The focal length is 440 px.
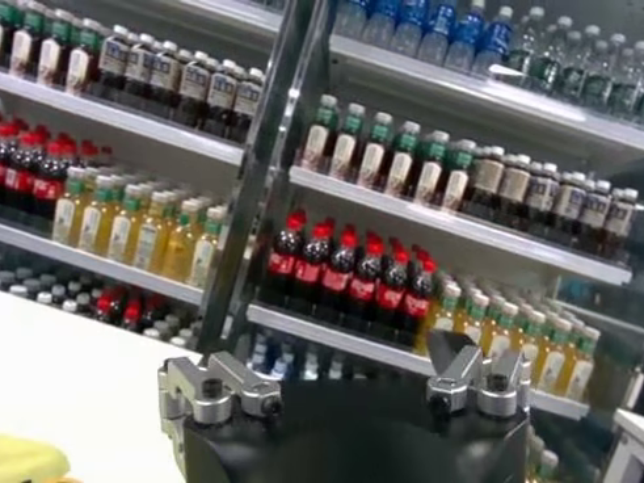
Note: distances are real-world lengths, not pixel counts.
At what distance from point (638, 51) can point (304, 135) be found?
84.2 cm

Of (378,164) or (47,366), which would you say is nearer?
(47,366)

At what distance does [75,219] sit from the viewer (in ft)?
3.599

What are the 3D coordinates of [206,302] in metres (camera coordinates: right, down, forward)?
(-0.263, 0.139, 0.994)

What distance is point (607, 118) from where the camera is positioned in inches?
41.61

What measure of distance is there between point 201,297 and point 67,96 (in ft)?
1.928

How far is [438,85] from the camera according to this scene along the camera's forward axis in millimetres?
1085

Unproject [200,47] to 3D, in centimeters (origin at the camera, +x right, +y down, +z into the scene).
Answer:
(-37.5, -59.4, 134.5)

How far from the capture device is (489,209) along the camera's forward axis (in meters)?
1.094

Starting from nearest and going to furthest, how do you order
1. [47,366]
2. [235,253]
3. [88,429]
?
[88,429], [47,366], [235,253]

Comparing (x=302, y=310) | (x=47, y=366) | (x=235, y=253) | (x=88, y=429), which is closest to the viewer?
(x=88, y=429)

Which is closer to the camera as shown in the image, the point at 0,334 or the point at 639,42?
the point at 0,334

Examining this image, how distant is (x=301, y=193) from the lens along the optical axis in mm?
1326

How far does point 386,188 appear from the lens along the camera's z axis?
3.611 ft

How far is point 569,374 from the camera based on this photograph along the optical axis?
1.079 m

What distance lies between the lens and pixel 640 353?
971mm

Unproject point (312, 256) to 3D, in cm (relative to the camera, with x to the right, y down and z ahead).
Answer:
(-2.3, 3.8, 109.3)

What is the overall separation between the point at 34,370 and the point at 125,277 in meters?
0.672

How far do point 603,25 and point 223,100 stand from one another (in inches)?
41.62

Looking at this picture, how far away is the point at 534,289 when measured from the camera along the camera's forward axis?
1.392 meters

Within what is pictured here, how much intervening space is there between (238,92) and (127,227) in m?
0.435

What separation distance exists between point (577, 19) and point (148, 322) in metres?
1.430
